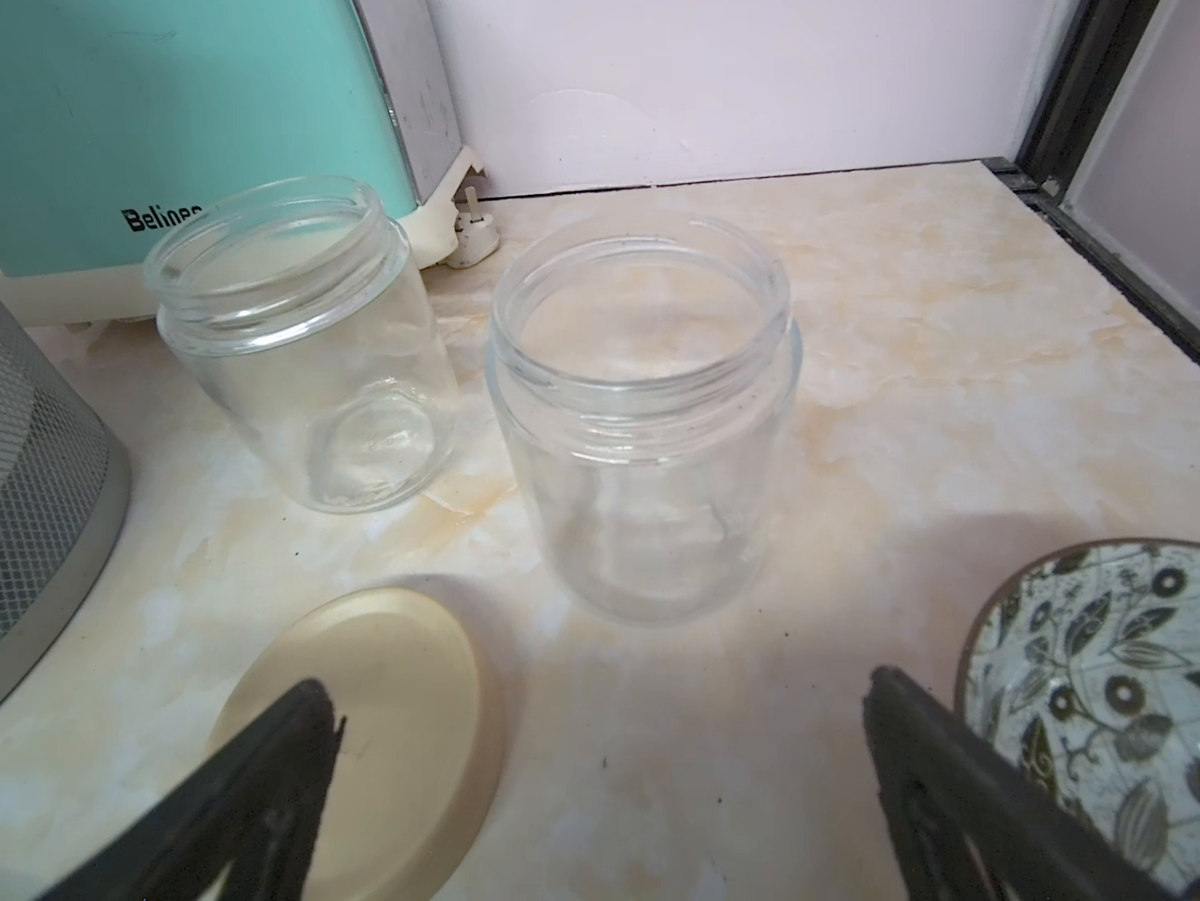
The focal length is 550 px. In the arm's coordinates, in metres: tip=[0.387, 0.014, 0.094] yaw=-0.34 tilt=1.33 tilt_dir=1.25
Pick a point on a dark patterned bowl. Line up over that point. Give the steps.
Dark patterned bowl: at (1179, 679)
Where the gripper would land: (631, 841)
Offset right in the image ≈ 0.140 m
Offset up in the image ≈ 0.022 m
Image right, in the arm's axes = (cos(yaw), sin(yaw)) = (cos(-0.34), sin(-0.34)) = (0.943, -0.333)
Image up, in the arm's axes = (-sin(yaw), cos(yaw)) = (0.333, 0.943)
Move = offset right · image right + offset up · image up = 0.140 · (0.943, -0.333) + 0.022 · (0.333, 0.943) = (0.139, -0.026) m
Target = tip + move = (0.387, 0.014) + (0.139, -0.026) = (0.526, -0.012) m
Length of the move = √(0.139² + (-0.026)²) = 0.141 m
Lined up before the move (within 0.02 m)? 0.141 ≥ 0.02, so no
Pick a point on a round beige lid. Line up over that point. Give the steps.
Round beige lid: at (383, 645)
Where the gripper would land: (631, 841)
Offset right in the image ≈ -0.076 m
Offset up in the image ≈ 0.045 m
Image right, in the arm's axes = (cos(yaw), sin(yaw)) = (cos(-0.34), sin(-0.34)) = (0.943, -0.333)
Image up, in the arm's axes = (-sin(yaw), cos(yaw)) = (0.333, 0.943)
Move = offset right · image right + offset up · image up = -0.076 · (0.943, -0.333) + 0.045 · (0.333, 0.943) = (-0.057, 0.068) m
Target = tip + move = (0.387, 0.014) + (-0.057, 0.068) = (0.330, 0.082) m
Length of the move = √((-0.057)² + 0.068²) = 0.089 m
Lined up before the move (within 0.02 m)? 0.089 ≥ 0.02, so no
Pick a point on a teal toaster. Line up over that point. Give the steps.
Teal toaster: at (107, 76)
Where the gripper would land: (631, 841)
Offset right in the image ≈ -0.236 m
Offset up in the image ≈ 0.253 m
Image right, in the arm's axes = (cos(yaw), sin(yaw)) = (cos(-0.34), sin(-0.34)) = (0.943, -0.333)
Image up, in the arm's axes = (-sin(yaw), cos(yaw)) = (0.333, 0.943)
Move = offset right · image right + offset up · image up = -0.236 · (0.943, -0.333) + 0.253 · (0.333, 0.943) = (-0.138, 0.317) m
Target = tip + move = (0.387, 0.014) + (-0.138, 0.317) = (0.249, 0.331) m
Length of the move = √((-0.138)² + 0.317²) = 0.346 m
Lined up before the move (within 0.02 m)? 0.346 ≥ 0.02, so no
